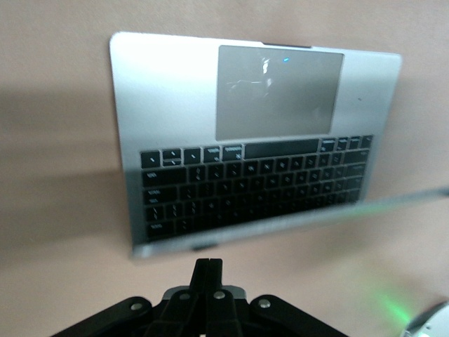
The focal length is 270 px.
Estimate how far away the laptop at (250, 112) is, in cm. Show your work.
Real span ≈ 20.1 cm
Edge pixels: (242, 232), (256, 42)
Span in pixels = √((256 - 242)² + (232 - 42)²) = 191 px
Depth = focal length × real span / span in pixels = 270 × 20.1 / 191 = 28.4 cm
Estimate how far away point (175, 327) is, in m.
0.090
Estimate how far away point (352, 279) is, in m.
0.450
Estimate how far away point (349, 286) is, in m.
0.455
